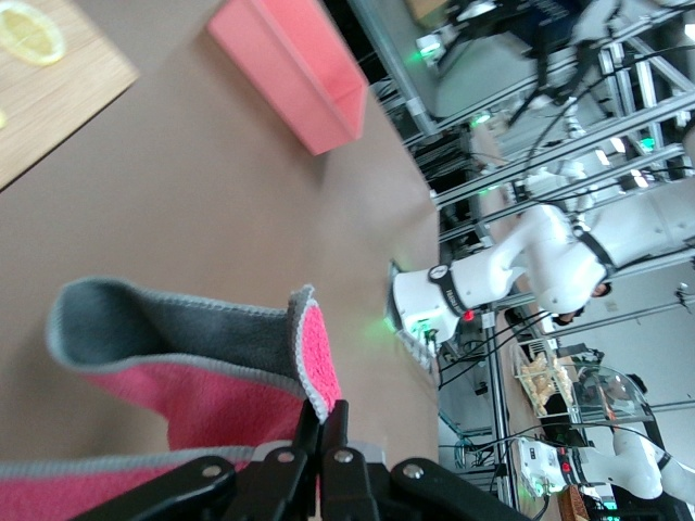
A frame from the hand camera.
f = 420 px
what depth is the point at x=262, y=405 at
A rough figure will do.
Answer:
19 centimeters
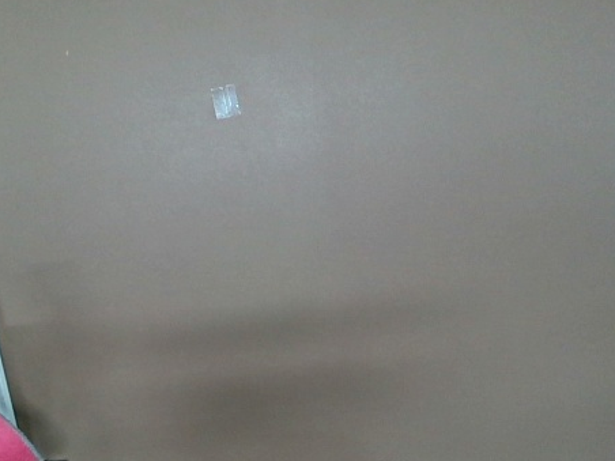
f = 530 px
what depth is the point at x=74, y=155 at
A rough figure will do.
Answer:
52 centimeters
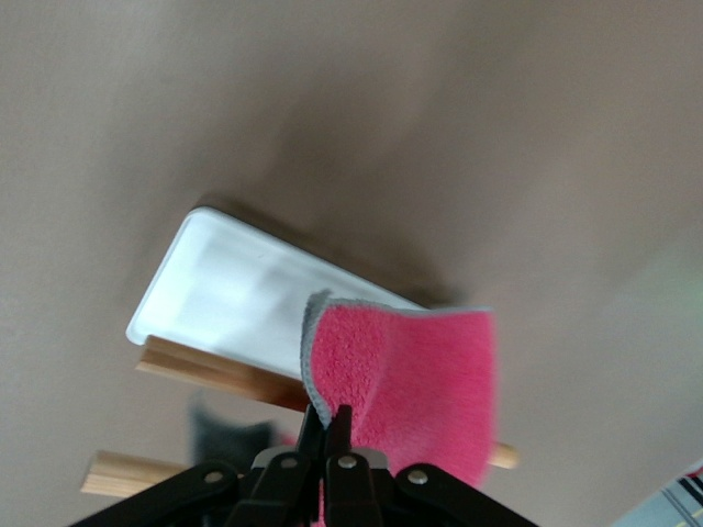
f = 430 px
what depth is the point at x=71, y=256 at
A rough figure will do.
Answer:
25 centimeters
